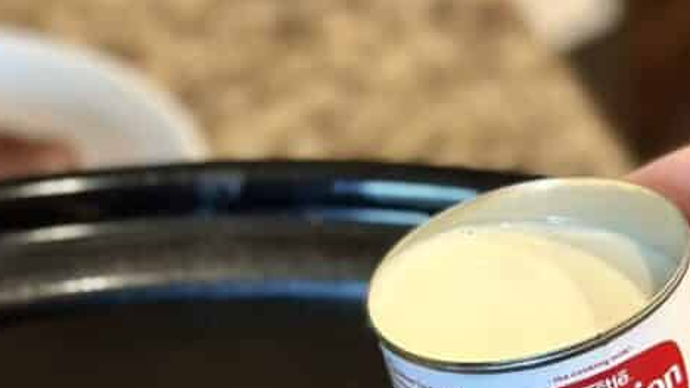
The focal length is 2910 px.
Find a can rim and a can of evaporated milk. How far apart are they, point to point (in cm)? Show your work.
Can rim: pixel (546, 217), depth ≈ 56.3 cm
Can of evaporated milk: pixel (553, 379), depth ≈ 50.6 cm
Offset across the image ≈ 3.4 cm
Depth offset = 56.3 - 50.6 = 5.7 cm
Distance = sqrt(offset across the image^2 + depth offset^2) = sqrt(3.4^2 + 5.7^2) = 6.6 cm
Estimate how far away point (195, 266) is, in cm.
64.4
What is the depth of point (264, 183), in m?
0.64
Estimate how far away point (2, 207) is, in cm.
64.4
